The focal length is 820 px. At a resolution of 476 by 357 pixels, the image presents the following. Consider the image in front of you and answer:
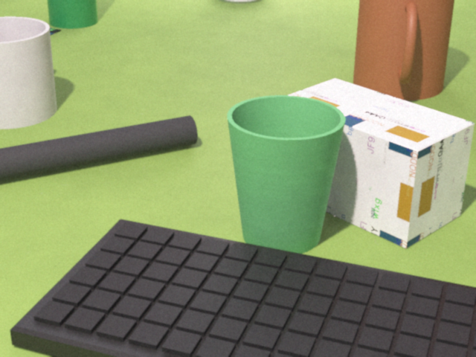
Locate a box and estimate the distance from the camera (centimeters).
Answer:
(395, 163), 53.0 centimeters

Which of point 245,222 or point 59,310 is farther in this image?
point 245,222

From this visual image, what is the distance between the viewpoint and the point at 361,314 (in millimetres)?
452

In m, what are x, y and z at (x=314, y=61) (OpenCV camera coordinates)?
(0.083, -0.128, 0.897)

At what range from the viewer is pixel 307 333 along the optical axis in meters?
0.437

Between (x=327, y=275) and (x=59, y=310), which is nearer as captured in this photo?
(x=59, y=310)

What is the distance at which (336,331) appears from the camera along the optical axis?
43.8 cm

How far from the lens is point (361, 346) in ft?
1.405

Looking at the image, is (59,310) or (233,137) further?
(233,137)

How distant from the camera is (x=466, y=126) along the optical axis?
550 mm

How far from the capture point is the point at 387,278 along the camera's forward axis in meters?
0.484

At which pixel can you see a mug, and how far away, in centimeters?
(396, 44), 77.1 centimeters

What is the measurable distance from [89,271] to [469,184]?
1.012ft

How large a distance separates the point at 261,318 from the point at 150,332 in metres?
0.060

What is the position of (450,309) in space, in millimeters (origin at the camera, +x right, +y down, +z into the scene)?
(118, 73, 457)

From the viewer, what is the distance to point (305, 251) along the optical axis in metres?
0.540

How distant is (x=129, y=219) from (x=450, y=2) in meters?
0.386

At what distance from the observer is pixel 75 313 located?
44.9 cm

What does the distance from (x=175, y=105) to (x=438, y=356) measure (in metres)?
0.422
